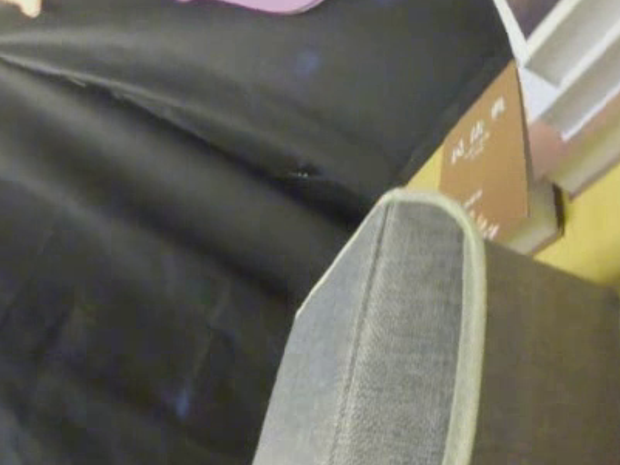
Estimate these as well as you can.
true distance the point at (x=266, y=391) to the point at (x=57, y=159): 68.3 centimetres
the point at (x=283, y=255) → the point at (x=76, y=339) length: 42.5 centimetres
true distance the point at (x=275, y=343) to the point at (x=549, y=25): 72.6 centimetres
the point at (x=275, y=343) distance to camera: 87.0 centimetres
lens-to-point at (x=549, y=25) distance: 30.5 centimetres
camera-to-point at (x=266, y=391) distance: 81.9 centimetres
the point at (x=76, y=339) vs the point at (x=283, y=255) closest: the point at (x=76, y=339)
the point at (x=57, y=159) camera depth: 96.8 centimetres
